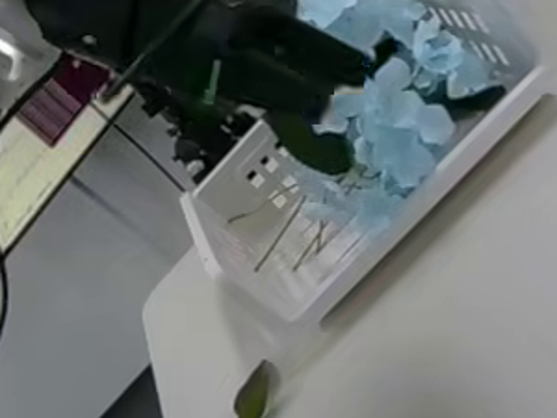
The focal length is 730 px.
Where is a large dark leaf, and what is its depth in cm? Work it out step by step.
Pixel: (333, 155)
Opposite edges: (270, 125), (352, 164)
Span in pixels = sqrt((352 - 270)^2 + (164 - 125)^2) = 91 px
True span: about 8.2 cm
Distance from the camera = focal length * true span / span in pixels = 730 * 8.2 / 91 = 65.8 cm
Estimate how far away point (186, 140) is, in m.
1.172
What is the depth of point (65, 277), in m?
2.558
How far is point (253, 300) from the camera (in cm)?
67.9
